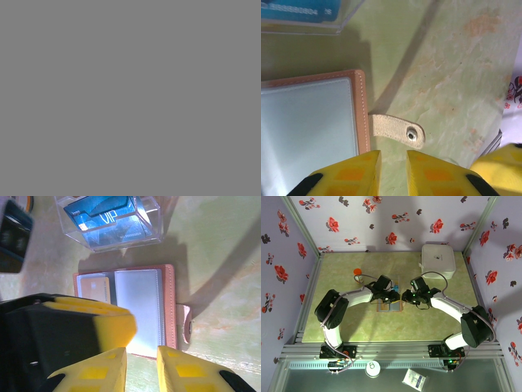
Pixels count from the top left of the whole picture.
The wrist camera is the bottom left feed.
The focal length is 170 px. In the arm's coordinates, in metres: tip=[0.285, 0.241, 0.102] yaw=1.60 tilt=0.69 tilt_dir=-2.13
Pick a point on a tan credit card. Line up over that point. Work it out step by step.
Tan credit card: pixel (95, 290)
Spot straight below the gripper: (191, 319)
Gap right in the picture ≈ -0.121 m
Gap up in the picture ≈ 0.027 m
Picture right, in the arm's axes = (cos(yaw), sin(yaw)) = (cos(1.60), sin(1.60)) = (-0.029, 1.000)
Picture up, in the arm's axes = (-sin(yaw), cos(yaw)) = (-1.000, -0.029)
Move = gap right × picture right + gap up × picture up = -0.121 × (-0.029, 1.000) + 0.027 × (-1.000, -0.029) = (-0.023, -0.122) m
Target = tip + move = (0.285, 0.241) + (-0.023, -0.122) = (0.262, 0.119) m
Length of the move = √((-0.023)² + (-0.122)²) = 0.124 m
Lined up to begin with (within 0.02 m)? 0.124 ≥ 0.02, so no
